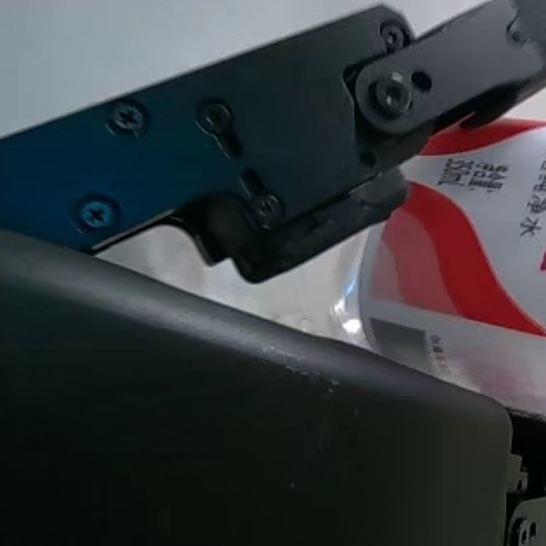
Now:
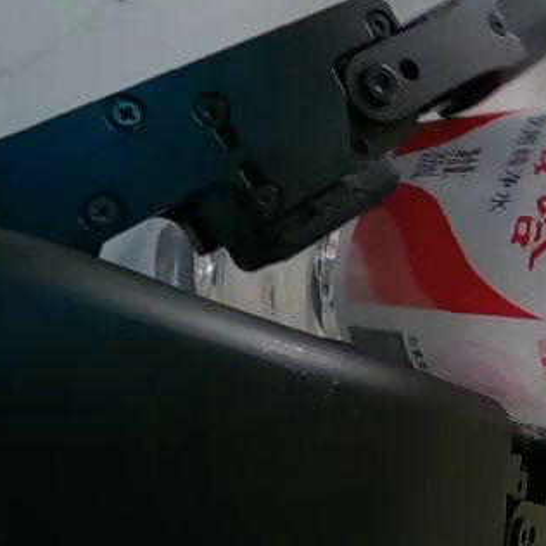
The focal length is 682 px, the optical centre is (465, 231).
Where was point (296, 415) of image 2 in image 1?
on the gripper
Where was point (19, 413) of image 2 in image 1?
on the gripper
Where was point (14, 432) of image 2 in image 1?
on the gripper
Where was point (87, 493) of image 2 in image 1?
on the gripper
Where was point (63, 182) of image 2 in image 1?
on the gripper
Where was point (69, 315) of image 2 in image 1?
on the gripper
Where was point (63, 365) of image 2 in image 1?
on the gripper
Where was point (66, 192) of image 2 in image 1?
on the gripper
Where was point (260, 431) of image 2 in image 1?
on the gripper
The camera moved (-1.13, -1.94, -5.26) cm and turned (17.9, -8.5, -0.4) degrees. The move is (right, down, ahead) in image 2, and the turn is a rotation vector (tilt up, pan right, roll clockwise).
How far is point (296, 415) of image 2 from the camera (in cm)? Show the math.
Match in image 1: it moves with the camera, so can't triangulate
Depth: about 6.3 cm
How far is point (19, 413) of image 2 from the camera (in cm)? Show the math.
Match in image 1: it moves with the camera, so can't triangulate
Depth: about 5.0 cm
